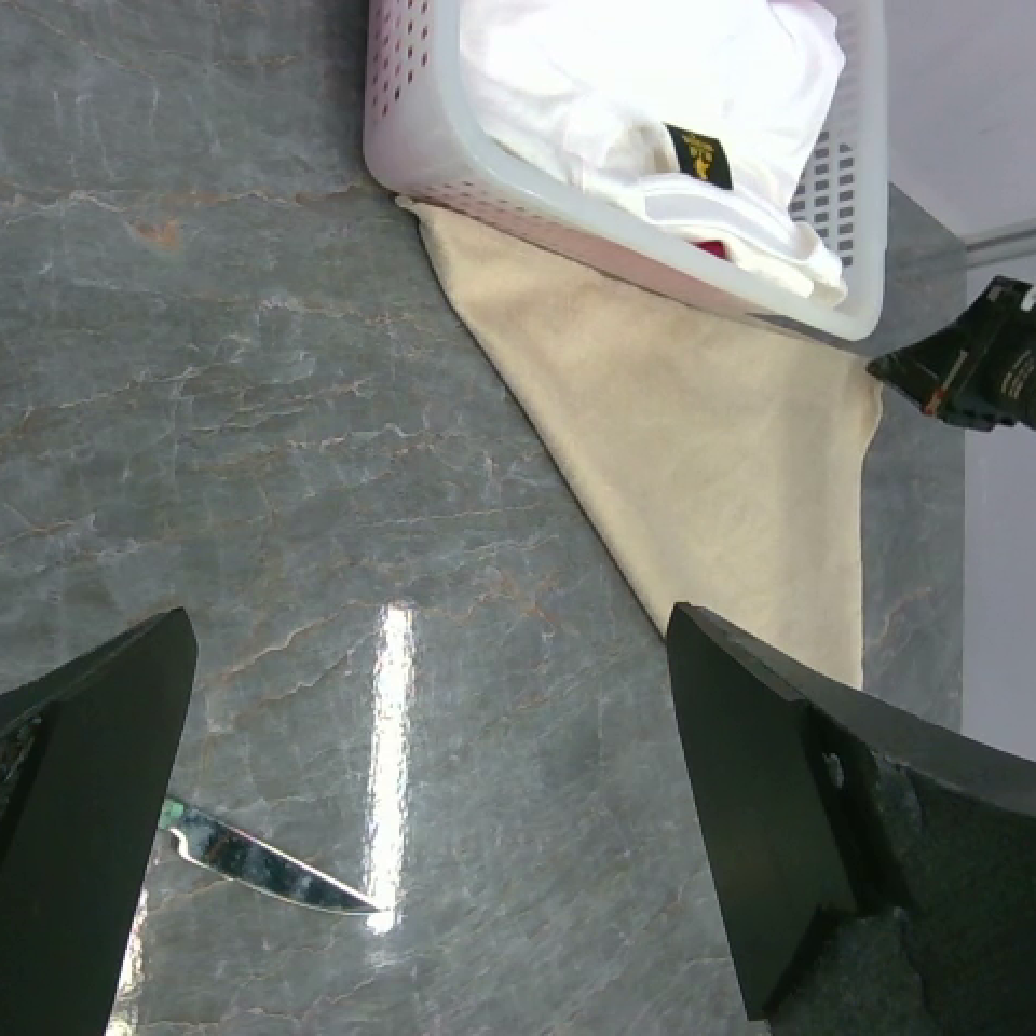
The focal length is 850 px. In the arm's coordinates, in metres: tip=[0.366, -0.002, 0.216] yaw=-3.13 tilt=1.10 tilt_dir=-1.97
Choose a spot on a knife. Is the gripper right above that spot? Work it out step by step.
Knife: at (216, 847)
Going straight down, the gripper lands at: (90, 608)
Error right in the picture ~ 0.052 m
Error up in the picture ~ -0.097 m
Picture right, in the arm's axes = (cos(yaw), sin(yaw)) = (cos(-3.13), sin(-3.13)) = (-1.000, -0.012)
Picture up, in the arm's axes = (-sin(yaw), cos(yaw)) = (0.012, -1.000)
Move = error right * picture right + error up * picture up = 0.052 * (-1.000, -0.012) + (-0.097) * (0.012, -1.000) = (-0.053, 0.096) m
Target = tip + move = (0.366, -0.002) + (-0.053, 0.096) = (0.313, 0.094) m
Distance to move = sqrt((-0.053)**2 + 0.096**2) = 0.110 m
Lined up (within 0.02 m)? 0.110 >= 0.02, so no
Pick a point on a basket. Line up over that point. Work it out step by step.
Basket: at (428, 150)
Going straight down, the gripper lands at: (90, 608)
Error right in the picture ~ 0.100 m
Error up in the picture ~ 0.177 m
Picture right, in the arm's axes = (cos(yaw), sin(yaw)) = (cos(-3.13), sin(-3.13)) = (-1.000, -0.012)
Picture up, in the arm's axes = (-sin(yaw), cos(yaw)) = (0.012, -1.000)
Move = error right * picture right + error up * picture up = 0.100 * (-1.000, -0.012) + 0.177 * (0.012, -1.000) = (-0.098, -0.178) m
Target = tip + move = (0.366, -0.002) + (-0.098, -0.178) = (0.268, -0.180) m
Distance to move = sqrt((-0.098)**2 + (-0.178)**2) = 0.203 m
Lined up to begin with (within 0.02 m)? 0.203 >= 0.02, so no
